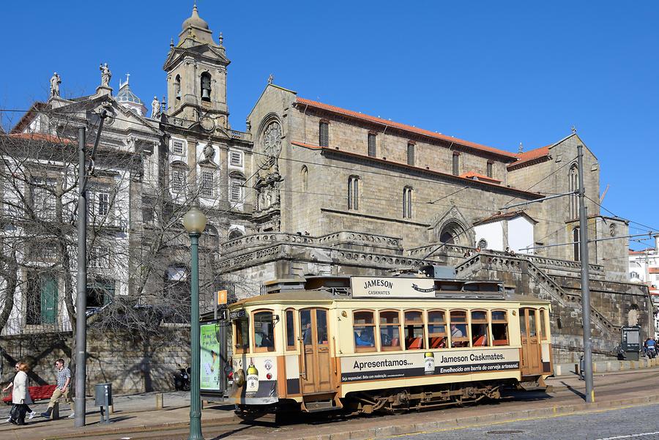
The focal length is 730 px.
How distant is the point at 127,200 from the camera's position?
29.6m

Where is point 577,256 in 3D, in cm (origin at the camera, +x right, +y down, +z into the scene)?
(1853, 274, 5431)

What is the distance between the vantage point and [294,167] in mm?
46219

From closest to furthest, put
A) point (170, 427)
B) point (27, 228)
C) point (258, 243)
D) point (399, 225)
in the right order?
point (170, 427)
point (27, 228)
point (258, 243)
point (399, 225)

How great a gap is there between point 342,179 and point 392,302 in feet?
87.7

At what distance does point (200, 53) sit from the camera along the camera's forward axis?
178 ft

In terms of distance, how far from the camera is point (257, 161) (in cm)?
5341

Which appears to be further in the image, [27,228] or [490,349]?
[27,228]

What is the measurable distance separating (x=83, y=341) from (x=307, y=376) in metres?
5.36

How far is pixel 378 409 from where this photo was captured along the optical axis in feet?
57.2

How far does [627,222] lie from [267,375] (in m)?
47.2

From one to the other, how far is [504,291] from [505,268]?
16414mm

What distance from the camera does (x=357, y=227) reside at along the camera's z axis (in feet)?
144

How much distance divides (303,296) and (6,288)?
1214cm

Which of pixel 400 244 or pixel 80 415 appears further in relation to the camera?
pixel 400 244

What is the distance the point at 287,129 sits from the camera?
157ft

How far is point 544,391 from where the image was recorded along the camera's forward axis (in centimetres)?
2227

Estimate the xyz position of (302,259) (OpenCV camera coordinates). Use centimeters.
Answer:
(-130, 192, 3534)

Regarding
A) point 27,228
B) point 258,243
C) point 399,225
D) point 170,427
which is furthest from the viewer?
point 399,225

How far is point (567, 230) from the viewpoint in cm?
5553

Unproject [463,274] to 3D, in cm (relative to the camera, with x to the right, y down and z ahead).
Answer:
(662, 269, 3600)

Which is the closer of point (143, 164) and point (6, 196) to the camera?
point (6, 196)

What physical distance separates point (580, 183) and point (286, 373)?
9.72m
